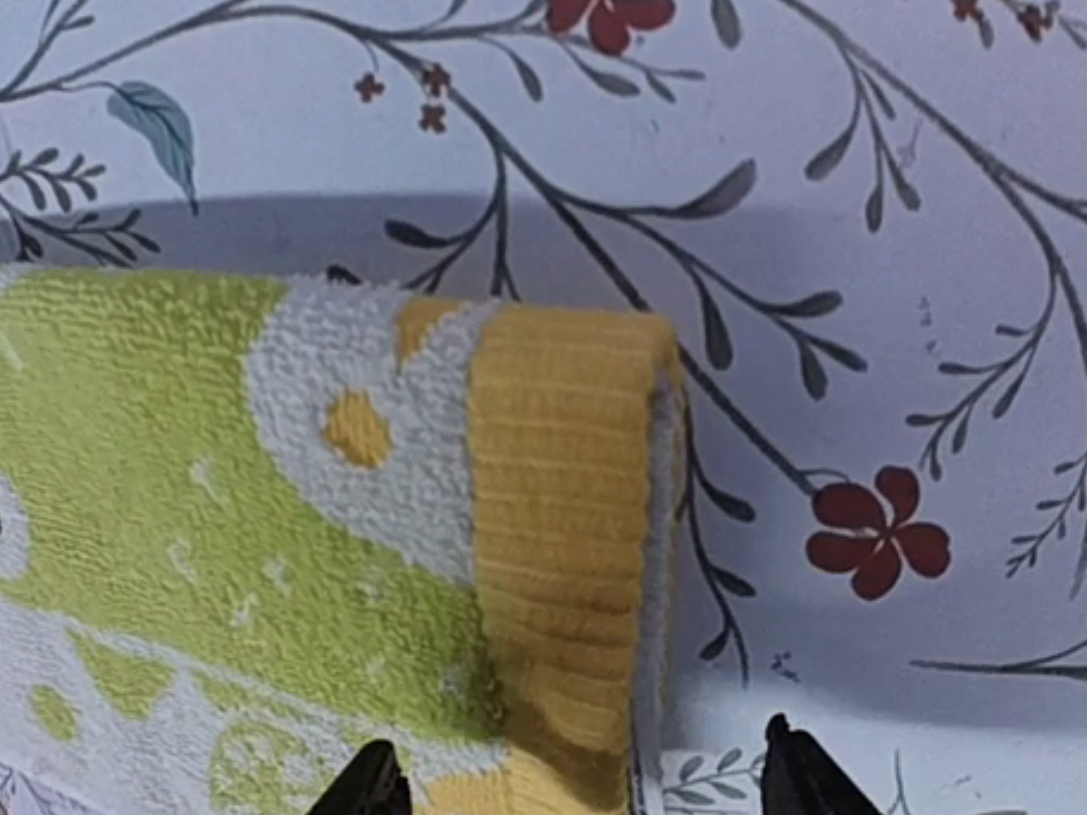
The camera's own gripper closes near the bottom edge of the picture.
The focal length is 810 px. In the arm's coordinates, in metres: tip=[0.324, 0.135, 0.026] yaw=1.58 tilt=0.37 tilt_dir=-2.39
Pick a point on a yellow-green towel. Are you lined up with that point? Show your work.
Yellow-green towel: pixel (182, 537)
Where the gripper would land: (590, 766)
Error right in the image ≈ -0.064 m
Error up in the image ≈ 0.024 m
Image right, in the arm's axes = (cos(yaw), sin(yaw)) = (cos(1.58), sin(1.58)) = (-0.009, 1.000)
Image up, in the arm's axes = (-sin(yaw), cos(yaw)) = (-1.000, -0.009)
Move = error right × image right + error up × image up = -0.064 × (-0.009, 1.000) + 0.024 × (-1.000, -0.009) = (-0.023, -0.064) m
New position = tip + move = (0.324, 0.135) + (-0.023, -0.064) = (0.301, 0.071) m
Distance to move = √((-0.023)² + (-0.064)²) = 0.068 m
Lined up (within 0.02 m)? 0.068 ≥ 0.02, so no
